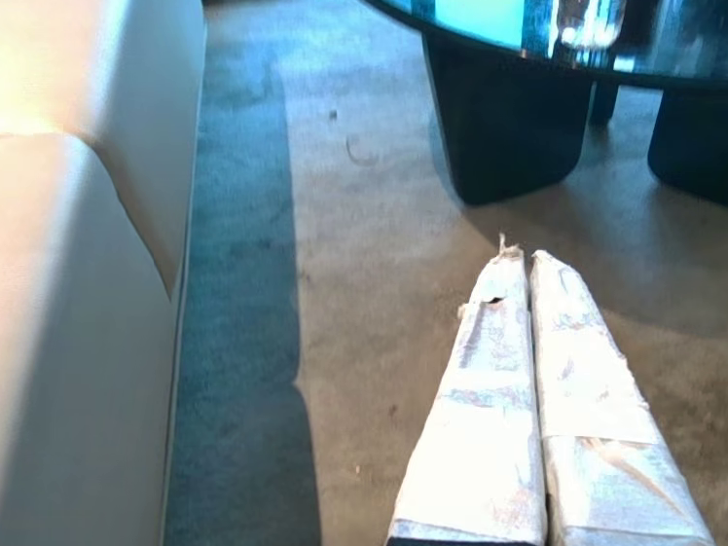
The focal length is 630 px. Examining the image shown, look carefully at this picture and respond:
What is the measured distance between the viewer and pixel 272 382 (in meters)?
0.913

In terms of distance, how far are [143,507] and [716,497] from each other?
2.099ft

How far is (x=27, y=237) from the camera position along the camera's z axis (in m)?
0.512

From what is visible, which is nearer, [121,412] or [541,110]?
[121,412]

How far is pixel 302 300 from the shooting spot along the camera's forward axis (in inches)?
40.03

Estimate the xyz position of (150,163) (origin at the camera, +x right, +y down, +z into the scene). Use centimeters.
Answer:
(-23.5, -12.1, 76.1)

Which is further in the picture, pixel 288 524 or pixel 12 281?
pixel 288 524

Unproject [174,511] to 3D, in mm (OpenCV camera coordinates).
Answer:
(-227, 292, 797)

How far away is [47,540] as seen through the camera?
0.410m

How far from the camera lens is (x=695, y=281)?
0.943 metres

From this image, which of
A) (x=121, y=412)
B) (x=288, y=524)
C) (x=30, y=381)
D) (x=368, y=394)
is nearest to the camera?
(x=30, y=381)

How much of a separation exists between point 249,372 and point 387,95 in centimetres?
75.0

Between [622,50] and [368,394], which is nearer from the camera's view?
[622,50]

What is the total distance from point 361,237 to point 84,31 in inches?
19.98

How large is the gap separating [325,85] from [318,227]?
47.9 cm

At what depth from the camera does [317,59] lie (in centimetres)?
155.1

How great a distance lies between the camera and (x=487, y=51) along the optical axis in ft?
2.086

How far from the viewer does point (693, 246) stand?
0.994 meters

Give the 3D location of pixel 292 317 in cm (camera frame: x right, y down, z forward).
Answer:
(-10.5, 7.0, 99.3)

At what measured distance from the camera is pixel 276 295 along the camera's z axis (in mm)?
1030

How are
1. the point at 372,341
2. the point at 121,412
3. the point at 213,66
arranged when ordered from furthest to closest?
the point at 213,66
the point at 372,341
the point at 121,412

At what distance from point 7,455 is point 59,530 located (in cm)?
6.8

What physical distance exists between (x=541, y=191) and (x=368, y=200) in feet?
1.046
